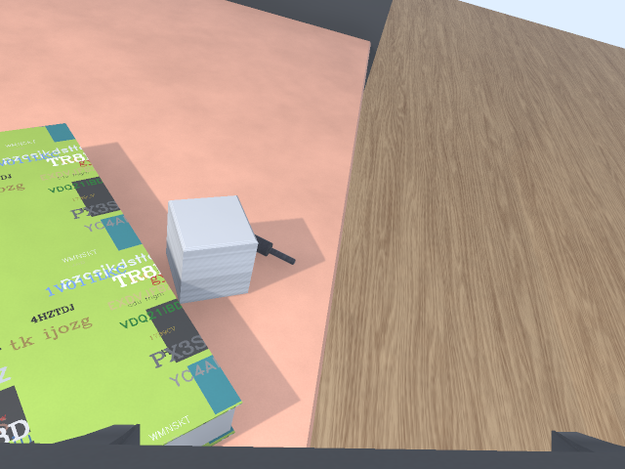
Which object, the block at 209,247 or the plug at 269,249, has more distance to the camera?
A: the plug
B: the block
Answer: A: the plug
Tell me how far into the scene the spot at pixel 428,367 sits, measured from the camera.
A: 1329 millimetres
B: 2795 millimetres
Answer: A: 1329 millimetres
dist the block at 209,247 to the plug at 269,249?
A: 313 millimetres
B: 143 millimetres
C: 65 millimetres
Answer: C: 65 millimetres
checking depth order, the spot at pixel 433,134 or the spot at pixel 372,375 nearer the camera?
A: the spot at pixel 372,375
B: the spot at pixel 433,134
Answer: A: the spot at pixel 372,375
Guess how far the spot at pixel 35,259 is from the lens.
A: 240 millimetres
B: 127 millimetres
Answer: A: 240 millimetres
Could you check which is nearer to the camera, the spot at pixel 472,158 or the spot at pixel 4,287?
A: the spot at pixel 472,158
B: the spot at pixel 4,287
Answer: B: the spot at pixel 4,287
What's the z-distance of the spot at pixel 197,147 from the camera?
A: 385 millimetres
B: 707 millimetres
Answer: A: 385 millimetres
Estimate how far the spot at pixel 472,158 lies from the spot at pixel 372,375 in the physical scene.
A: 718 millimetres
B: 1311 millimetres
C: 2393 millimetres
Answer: B: 1311 millimetres
